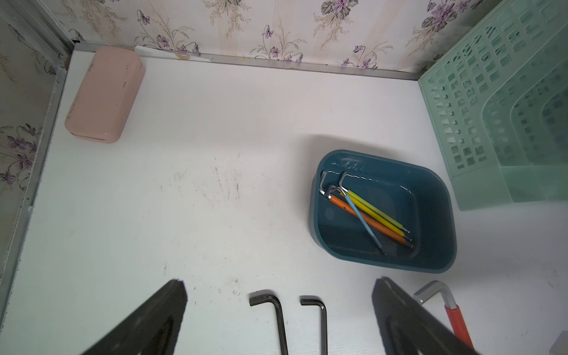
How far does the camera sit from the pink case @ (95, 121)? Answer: 31.9 centimetres
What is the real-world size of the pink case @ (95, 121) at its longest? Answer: 16.5 centimetres
